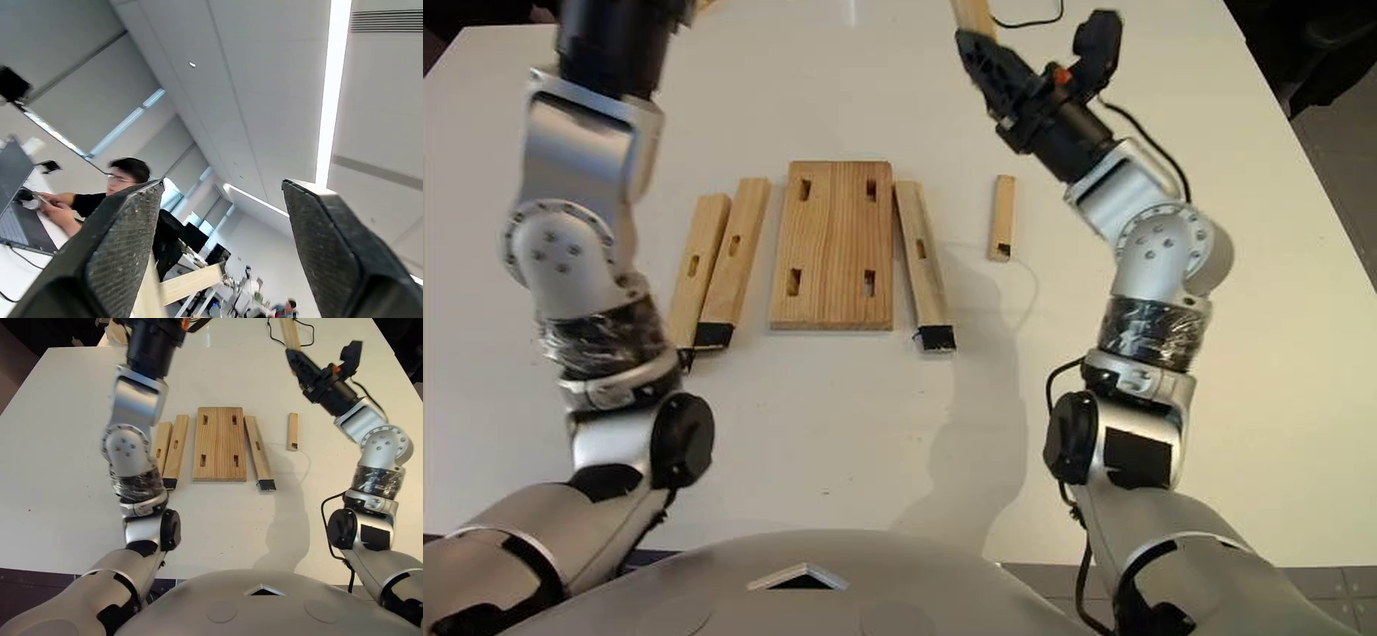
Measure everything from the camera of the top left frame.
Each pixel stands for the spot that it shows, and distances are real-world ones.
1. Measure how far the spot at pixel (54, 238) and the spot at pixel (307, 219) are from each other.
1.02 metres.
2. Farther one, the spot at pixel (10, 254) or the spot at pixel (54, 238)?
The spot at pixel (54, 238).
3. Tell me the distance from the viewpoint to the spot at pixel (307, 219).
0.07 metres.
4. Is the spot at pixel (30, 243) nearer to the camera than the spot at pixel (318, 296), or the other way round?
The spot at pixel (318, 296).
